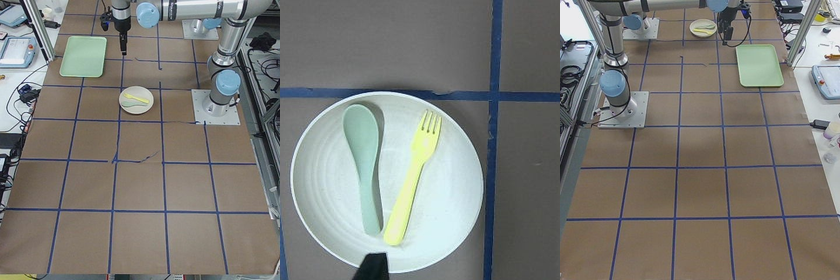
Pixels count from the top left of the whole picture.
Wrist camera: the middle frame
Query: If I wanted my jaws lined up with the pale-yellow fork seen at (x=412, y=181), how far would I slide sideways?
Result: 9.1 centimeters left, more or less.
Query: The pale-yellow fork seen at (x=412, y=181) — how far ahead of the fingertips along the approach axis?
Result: 27.7 centimeters ahead.
